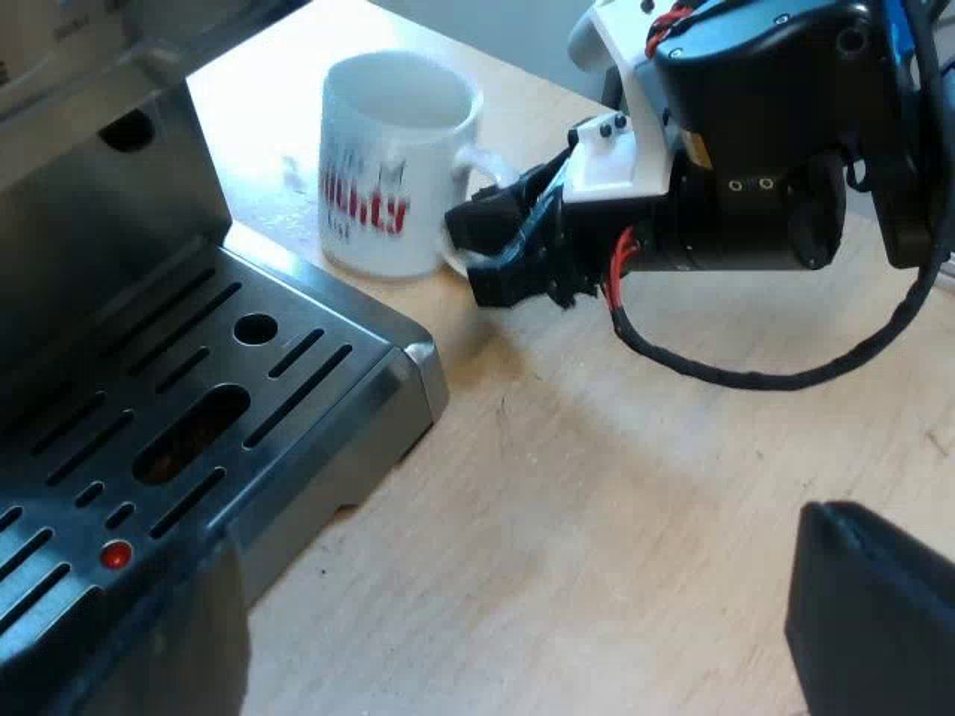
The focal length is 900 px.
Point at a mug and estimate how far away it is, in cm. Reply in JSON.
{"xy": [396, 164], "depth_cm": 42.8}
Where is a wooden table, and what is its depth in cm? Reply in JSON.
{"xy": [642, 492], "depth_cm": 43.0}
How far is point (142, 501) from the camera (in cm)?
33.8
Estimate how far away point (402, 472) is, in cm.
42.4
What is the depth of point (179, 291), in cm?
40.6
